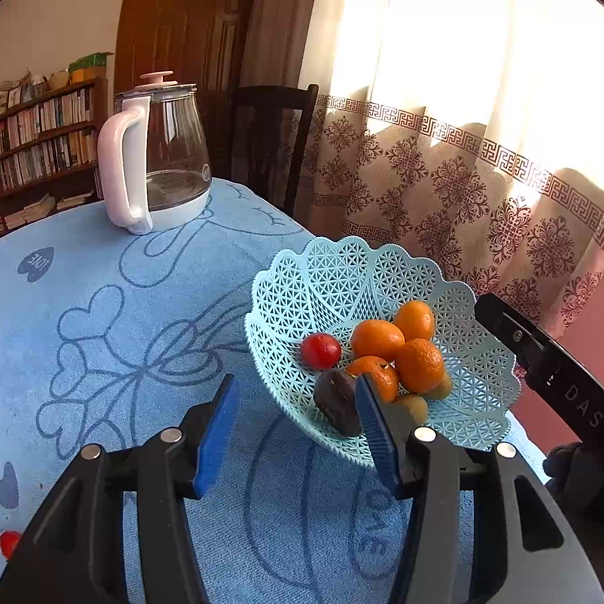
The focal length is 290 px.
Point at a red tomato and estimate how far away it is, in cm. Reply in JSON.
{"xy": [319, 349], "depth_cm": 20.0}
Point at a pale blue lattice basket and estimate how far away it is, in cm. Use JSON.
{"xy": [338, 284], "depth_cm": 26.4}
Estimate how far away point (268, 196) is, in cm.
120.1
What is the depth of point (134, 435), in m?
0.152
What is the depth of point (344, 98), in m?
0.809
